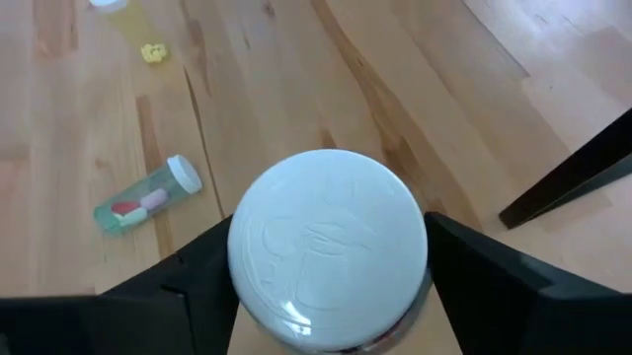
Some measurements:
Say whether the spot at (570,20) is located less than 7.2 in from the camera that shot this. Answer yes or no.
No.
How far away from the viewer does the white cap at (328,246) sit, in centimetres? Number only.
8.2
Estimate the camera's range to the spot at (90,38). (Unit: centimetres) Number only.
28.7
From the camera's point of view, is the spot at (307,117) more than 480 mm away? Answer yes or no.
No.
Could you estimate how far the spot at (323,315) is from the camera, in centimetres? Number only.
7.6
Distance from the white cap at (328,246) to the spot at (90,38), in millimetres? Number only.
322
